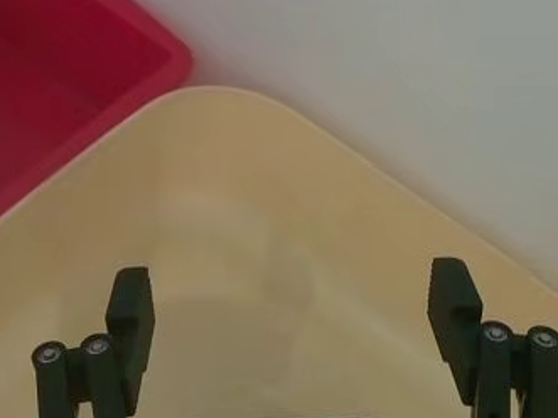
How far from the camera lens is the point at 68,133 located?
317 mm

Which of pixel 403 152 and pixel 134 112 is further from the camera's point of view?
pixel 403 152

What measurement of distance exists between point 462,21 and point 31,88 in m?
0.208

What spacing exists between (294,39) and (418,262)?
0.119 metres

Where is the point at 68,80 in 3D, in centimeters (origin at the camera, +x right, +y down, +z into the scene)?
(-10.8, -6.6, 33.1)

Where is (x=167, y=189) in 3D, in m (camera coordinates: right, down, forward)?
(-0.053, -0.010, 0.313)

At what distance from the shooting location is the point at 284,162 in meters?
0.297

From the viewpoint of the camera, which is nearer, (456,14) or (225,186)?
(456,14)

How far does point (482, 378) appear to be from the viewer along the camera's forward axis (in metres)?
0.137

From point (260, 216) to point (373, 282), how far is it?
61mm

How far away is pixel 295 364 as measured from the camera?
0.992 feet

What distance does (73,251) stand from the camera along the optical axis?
0.885 feet

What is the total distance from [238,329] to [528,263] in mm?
139

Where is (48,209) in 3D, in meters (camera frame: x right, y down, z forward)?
(-0.081, 0.000, 0.231)

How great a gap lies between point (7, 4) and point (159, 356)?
0.623ft

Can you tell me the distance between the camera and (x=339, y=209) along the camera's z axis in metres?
0.299

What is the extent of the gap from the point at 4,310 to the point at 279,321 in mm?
120

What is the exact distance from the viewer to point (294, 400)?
0.295m

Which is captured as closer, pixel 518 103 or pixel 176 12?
pixel 518 103

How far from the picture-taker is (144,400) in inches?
10.72

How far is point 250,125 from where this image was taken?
0.294m
